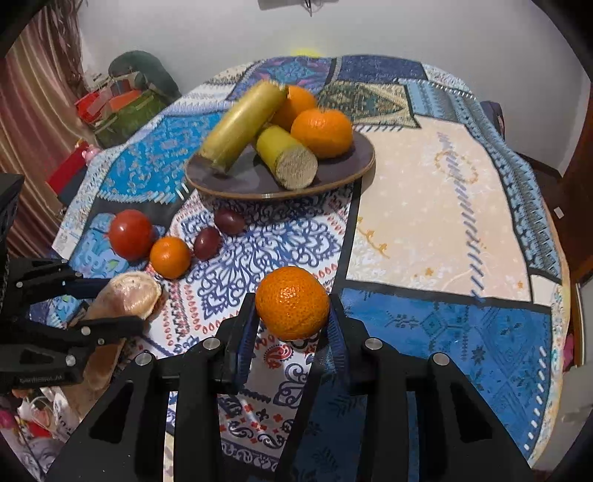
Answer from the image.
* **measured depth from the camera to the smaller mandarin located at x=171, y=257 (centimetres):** 15.7
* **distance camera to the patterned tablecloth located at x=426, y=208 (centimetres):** 16.5
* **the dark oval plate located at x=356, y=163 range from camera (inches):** 7.6
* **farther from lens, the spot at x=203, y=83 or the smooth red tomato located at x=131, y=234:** spot at x=203, y=83
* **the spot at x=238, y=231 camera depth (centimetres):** 17.8
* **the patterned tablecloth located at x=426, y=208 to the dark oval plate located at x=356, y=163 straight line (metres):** 0.074
